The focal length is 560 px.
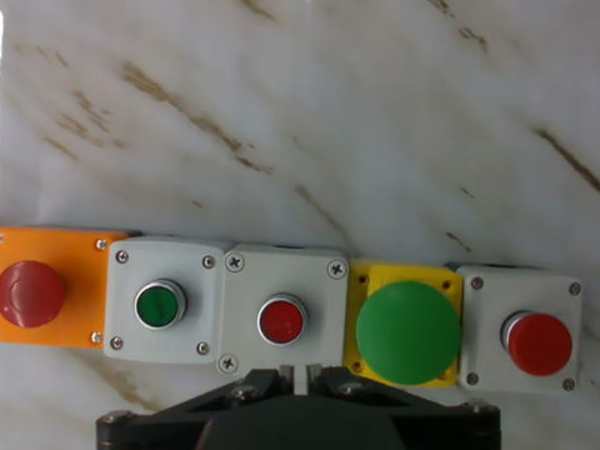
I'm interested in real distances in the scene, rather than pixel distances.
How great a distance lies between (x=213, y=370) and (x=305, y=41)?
24.7cm

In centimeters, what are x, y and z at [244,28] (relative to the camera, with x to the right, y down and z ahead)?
(-4.0, -14.1, 40.5)

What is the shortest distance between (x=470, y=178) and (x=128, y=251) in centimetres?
24.0

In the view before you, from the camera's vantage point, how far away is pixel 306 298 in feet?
1.080

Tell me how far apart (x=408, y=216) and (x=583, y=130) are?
0.139 meters

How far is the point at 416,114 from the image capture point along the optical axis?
405mm

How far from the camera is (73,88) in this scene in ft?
1.344

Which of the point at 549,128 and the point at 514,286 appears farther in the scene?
the point at 549,128

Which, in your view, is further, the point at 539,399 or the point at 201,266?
the point at 539,399

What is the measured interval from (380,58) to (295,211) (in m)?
0.126

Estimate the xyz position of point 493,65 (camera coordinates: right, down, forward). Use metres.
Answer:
(0.138, -0.114, 0.402)

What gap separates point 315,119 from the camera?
0.407m

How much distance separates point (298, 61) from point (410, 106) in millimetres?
87

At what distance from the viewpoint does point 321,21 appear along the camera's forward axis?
1.325ft

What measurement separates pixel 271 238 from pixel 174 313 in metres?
0.105

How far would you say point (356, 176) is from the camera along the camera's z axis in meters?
0.407

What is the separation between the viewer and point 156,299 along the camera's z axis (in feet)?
1.080

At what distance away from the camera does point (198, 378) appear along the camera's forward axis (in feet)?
1.360

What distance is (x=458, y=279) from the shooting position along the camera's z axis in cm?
34.3

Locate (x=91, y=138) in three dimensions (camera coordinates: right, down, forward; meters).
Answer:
(-0.150, -0.063, 0.411)

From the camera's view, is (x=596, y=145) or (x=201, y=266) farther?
(x=596, y=145)
